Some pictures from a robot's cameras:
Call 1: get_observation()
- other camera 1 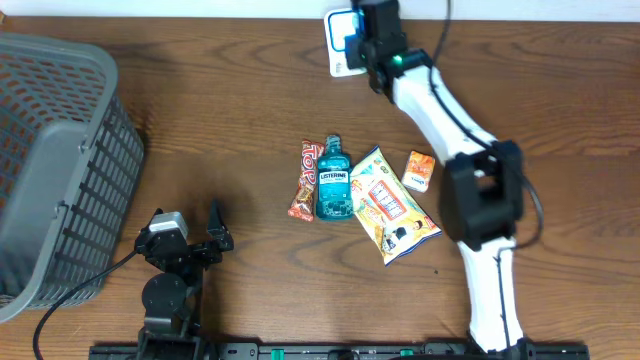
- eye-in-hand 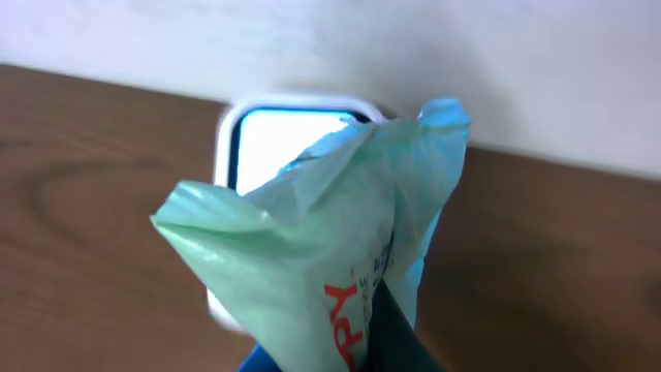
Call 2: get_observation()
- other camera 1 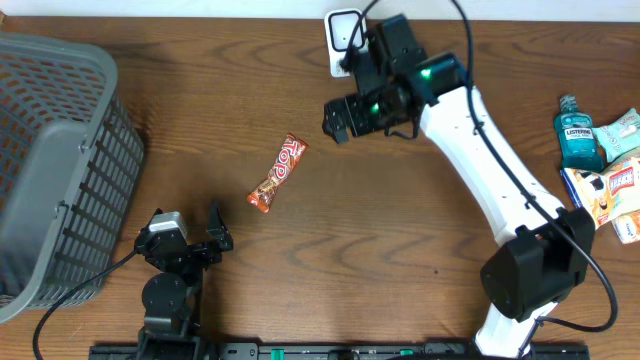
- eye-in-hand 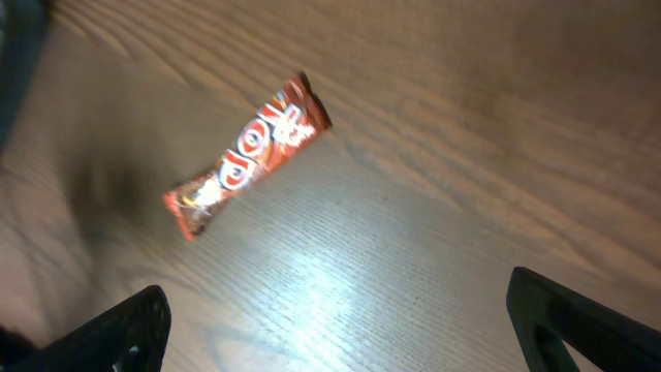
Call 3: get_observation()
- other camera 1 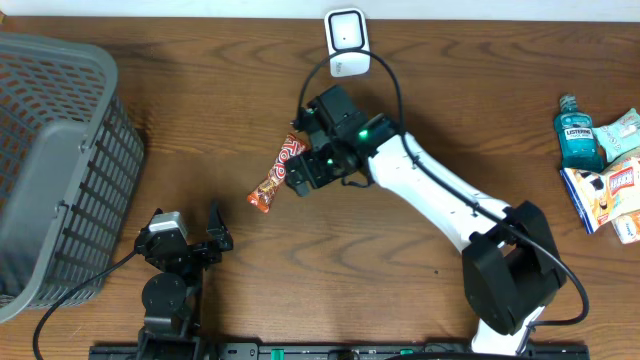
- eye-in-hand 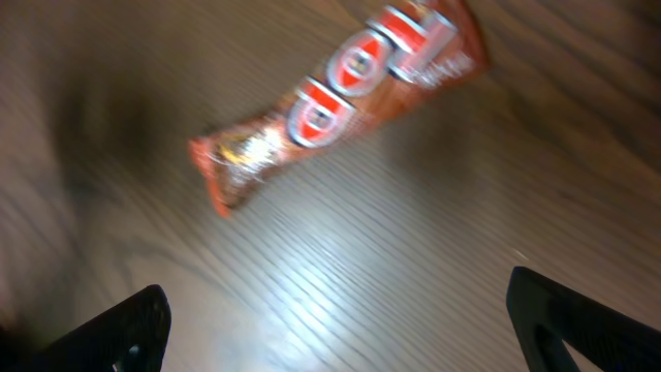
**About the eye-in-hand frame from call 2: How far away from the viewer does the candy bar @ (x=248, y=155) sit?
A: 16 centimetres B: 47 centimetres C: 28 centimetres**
C: 28 centimetres

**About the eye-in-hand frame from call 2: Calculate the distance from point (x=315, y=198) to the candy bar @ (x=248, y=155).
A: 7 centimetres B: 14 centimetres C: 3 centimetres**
A: 7 centimetres

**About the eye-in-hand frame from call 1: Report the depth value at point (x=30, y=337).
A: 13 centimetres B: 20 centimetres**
B: 20 centimetres

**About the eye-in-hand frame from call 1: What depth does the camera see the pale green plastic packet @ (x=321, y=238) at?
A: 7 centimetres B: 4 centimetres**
A: 7 centimetres

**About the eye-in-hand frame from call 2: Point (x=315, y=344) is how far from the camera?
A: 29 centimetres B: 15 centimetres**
A: 29 centimetres

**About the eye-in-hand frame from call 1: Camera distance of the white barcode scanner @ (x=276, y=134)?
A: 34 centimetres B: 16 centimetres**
B: 16 centimetres

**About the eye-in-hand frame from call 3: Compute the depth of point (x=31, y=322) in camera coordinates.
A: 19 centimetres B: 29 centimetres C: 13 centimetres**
B: 29 centimetres

